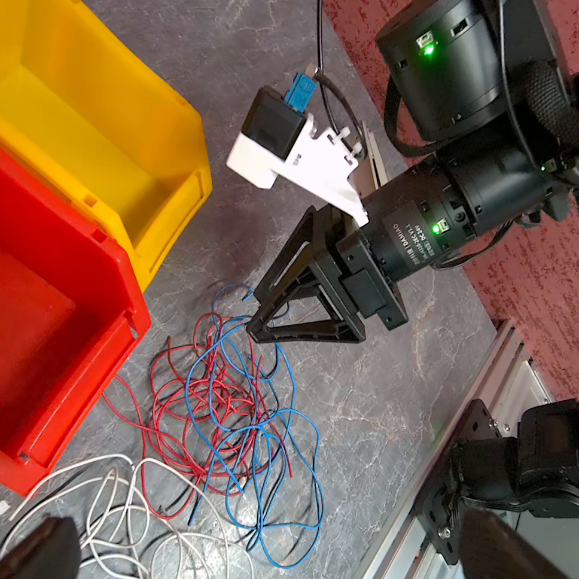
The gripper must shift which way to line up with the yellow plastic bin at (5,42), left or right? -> Left
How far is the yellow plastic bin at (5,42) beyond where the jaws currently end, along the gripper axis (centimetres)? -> About 26.2 centimetres
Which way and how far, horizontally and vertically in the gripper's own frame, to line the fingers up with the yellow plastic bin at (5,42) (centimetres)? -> Left 18.2 centimetres, up 11.4 centimetres
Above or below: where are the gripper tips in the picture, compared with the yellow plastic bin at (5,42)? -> Below
